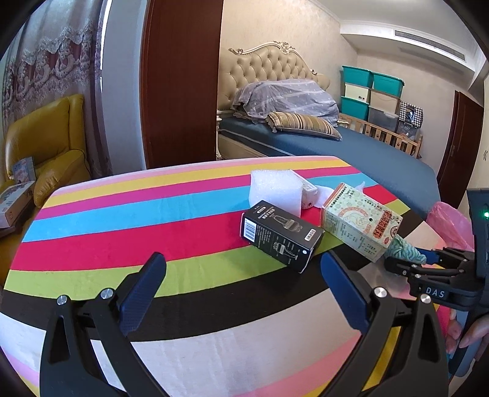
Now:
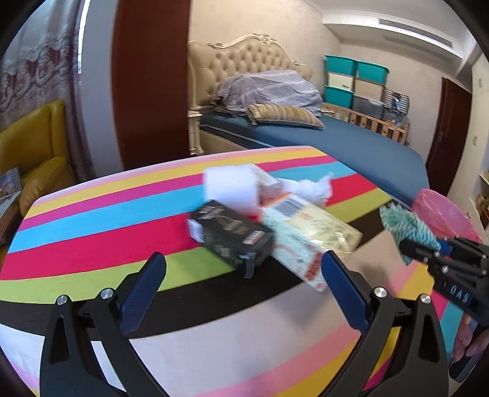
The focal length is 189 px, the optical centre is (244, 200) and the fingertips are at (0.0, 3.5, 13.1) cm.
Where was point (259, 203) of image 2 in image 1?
[300, 206]
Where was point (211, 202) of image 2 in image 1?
[260, 203]
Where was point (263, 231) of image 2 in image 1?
[315, 230]
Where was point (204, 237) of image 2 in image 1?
[256, 235]
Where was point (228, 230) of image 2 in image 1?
[286, 228]
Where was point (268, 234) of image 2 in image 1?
[320, 232]
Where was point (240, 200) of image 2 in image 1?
[286, 202]
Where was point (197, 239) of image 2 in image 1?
[248, 237]
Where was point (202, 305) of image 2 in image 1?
[258, 300]
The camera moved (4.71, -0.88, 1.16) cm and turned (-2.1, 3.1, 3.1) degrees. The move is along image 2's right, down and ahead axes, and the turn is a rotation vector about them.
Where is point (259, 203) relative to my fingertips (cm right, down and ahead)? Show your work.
In image 1: (300, 206)
Lens distortion: too large to triangulate
Estimated depth ≈ 24.9 cm
Right of the camera = (x - centre x) * depth / focal length = (259 - 244) * 24.9 / 189 = 2.0 cm
Down from the camera = (y - centre y) * depth / focal length = (203 - 200) * 24.9 / 189 = 0.4 cm
From the fingertips = (right, down, depth) - fingertips = (2.0, 0.4, 24.9) - (0.0, 3.5, 13.1) = (2.0, -3.1, 11.8) cm
Would the fingertips close on that exact spot? no
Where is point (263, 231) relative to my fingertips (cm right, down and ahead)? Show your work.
In image 1: (315, 230)
Lens distortion: too large to triangulate
Estimated depth ≈ 17.7 cm
Right of the camera = (x - centre x) * depth / focal length = (263 - 244) * 17.7 / 189 = 1.8 cm
Down from the camera = (y - centre y) * depth / focal length = (231 - 200) * 17.7 / 189 = 2.9 cm
From the fingertips = (right, down, depth) - fingertips = (1.8, 2.9, 17.7) - (0.0, 3.5, 13.1) = (1.8, -0.6, 4.6) cm
Would the fingertips close on that exact spot? no
